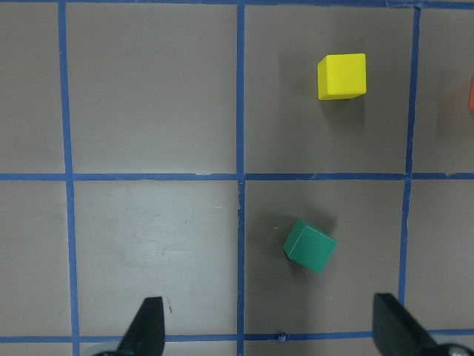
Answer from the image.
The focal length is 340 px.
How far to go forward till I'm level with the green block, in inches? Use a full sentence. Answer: For the fingertips to be even with the green block, the arm must advance 11.2 in.
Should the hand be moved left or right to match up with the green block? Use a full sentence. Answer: Measured against the claw, the green block lies right.
